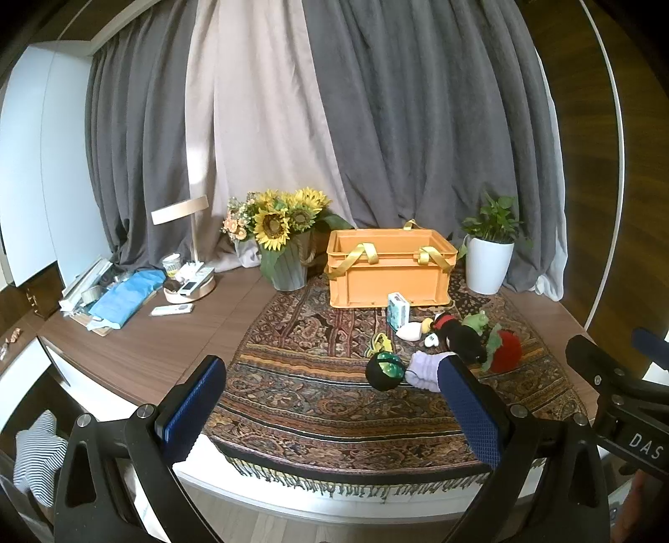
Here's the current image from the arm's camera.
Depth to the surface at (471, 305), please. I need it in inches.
Roughly 22.9 in.
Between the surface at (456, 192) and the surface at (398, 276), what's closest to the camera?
The surface at (398, 276).
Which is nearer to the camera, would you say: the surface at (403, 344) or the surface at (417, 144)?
The surface at (403, 344).
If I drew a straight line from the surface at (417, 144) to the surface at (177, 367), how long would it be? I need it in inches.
Roughly 32.8 in.
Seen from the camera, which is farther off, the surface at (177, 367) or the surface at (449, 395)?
The surface at (177, 367).
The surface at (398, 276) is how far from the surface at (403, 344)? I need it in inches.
Roughly 6.3 in.
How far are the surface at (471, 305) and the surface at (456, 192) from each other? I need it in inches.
Roughly 14.7 in.
